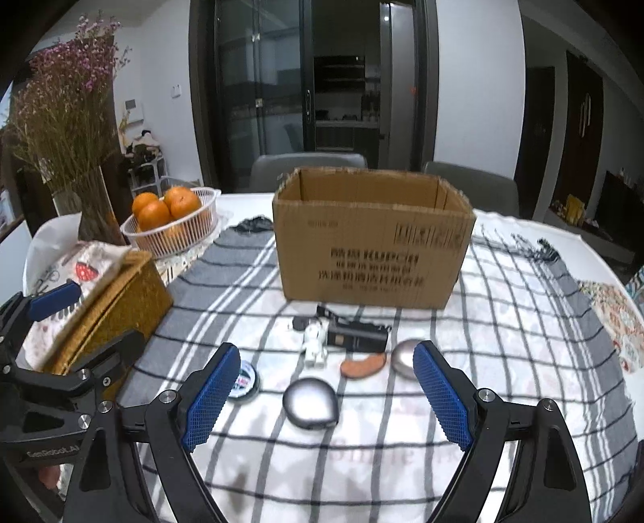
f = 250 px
Behind the point at (279,478), at a greater camera distance, sits the point at (189,95), by 98.8cm.
Checking the point at (332,71) against the point at (517,205), the farther from the camera turns out to be the point at (332,71).
Measured from the camera, the point at (340,452) is 18.9cm away.
Seen from the camera, the point at (232,252) lies at a depth of 45.5cm.
From the point at (340,452) to the point at (332,71) it is 374.4cm.
